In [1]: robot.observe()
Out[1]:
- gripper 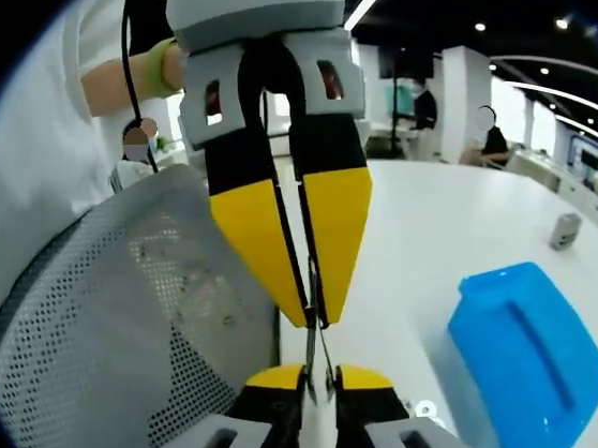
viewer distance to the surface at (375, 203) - 39.6 centimetres.
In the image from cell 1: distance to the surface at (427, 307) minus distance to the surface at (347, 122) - 11.0 centimetres.
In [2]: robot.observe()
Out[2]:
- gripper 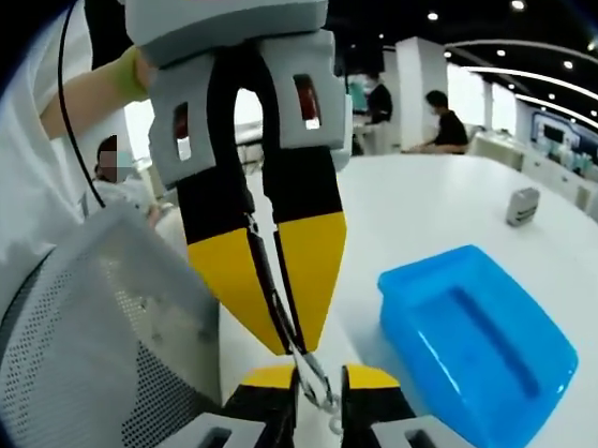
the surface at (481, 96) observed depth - 337.3 centimetres.
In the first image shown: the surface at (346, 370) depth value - 8.5 centimetres.
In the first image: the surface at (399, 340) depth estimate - 15.8 centimetres.
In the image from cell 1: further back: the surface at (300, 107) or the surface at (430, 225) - The surface at (430, 225).
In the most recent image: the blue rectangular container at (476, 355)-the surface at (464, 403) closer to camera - The surface at (464, 403).
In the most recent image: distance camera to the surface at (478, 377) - 10.6 centimetres.
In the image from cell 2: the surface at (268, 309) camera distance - 6.7 centimetres.
